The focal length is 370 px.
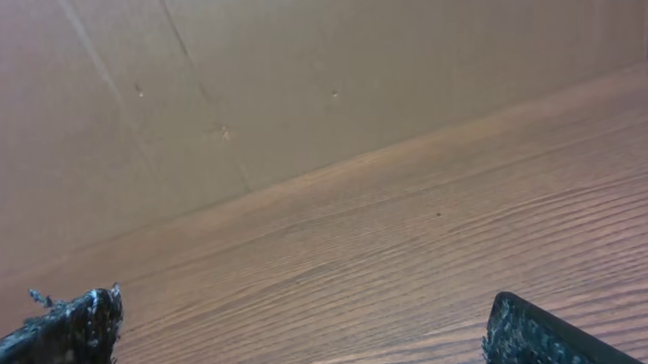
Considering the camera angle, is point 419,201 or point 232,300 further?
point 419,201

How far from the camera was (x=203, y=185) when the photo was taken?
2.144 ft

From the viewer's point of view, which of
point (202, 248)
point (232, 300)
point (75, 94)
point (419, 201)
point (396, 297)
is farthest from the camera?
point (75, 94)

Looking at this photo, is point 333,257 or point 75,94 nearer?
point 333,257

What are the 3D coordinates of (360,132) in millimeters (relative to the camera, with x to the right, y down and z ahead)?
(59, -82, 620)

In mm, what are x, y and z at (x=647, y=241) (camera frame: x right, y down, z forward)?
(254, 47, 302)

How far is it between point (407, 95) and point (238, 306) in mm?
403

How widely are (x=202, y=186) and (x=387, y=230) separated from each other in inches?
14.52

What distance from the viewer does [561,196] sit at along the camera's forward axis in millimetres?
380

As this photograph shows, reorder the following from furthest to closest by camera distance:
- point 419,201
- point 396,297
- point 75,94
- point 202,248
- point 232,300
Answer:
point 75,94, point 202,248, point 419,201, point 232,300, point 396,297

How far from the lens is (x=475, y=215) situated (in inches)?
15.74

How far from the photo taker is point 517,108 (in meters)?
0.585

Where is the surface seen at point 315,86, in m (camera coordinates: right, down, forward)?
(-0.014, -0.151, 0.586)

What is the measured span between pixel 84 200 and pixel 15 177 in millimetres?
123

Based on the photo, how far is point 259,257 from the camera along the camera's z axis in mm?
469

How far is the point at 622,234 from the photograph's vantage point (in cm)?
31.5

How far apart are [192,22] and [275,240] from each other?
1.133 ft

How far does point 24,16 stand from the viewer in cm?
52.9

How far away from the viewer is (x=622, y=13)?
556 millimetres

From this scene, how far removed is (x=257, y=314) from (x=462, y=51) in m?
0.475

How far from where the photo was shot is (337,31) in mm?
551

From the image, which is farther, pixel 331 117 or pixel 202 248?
pixel 331 117

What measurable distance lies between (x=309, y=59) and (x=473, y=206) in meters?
0.323
